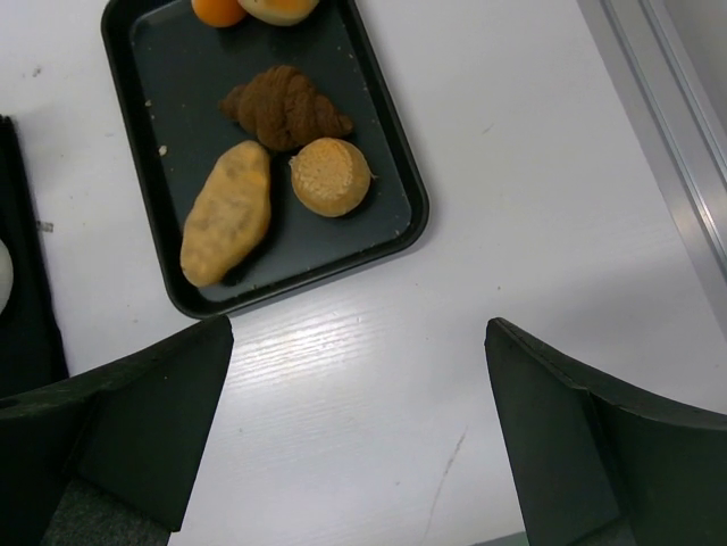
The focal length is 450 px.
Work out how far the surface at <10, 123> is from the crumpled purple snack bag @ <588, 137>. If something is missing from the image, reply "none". none
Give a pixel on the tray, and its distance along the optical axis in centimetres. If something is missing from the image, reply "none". <341, 80>, 41.0 cm
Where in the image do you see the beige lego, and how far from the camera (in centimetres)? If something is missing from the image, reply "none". none
